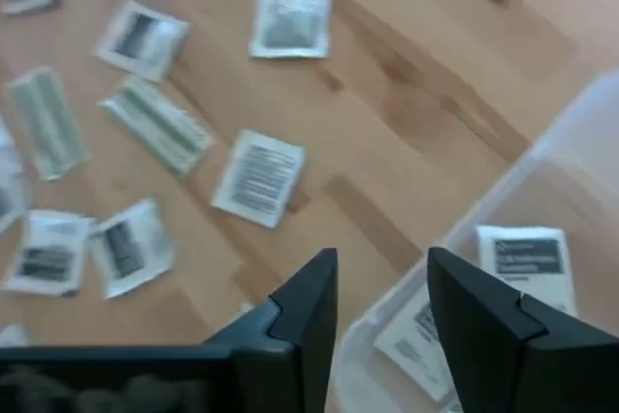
Question: Trimming the image from the top edge downward, which of the green strip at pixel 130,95 or the thin white packet at pixel 45,270 stays visible longer?
Answer: the thin white packet

Question: In a horizontally flipped print of this photo, which half, left or right, should you tell a friend to check for the thin white packet at pixel 45,270?
Answer: right

Question: Would shoving the green strip leftward bring it closer to the middle of the picture?
Answer: no

